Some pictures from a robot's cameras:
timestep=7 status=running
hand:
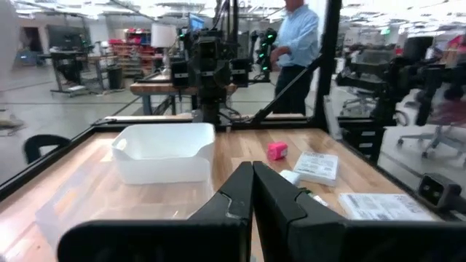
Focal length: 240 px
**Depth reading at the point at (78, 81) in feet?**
16.9 ft

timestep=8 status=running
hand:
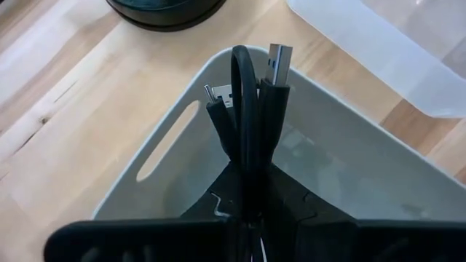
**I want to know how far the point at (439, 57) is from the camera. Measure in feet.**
0.6 ft

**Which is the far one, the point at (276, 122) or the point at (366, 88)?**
the point at (366, 88)

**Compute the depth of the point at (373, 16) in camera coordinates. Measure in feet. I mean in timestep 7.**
10.9 ft

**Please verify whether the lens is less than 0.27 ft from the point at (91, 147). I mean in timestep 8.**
no

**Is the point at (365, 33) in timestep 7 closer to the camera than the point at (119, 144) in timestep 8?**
no

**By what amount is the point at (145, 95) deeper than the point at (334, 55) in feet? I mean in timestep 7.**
3.6 ft

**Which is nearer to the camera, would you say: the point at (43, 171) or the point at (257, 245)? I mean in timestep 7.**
the point at (257, 245)

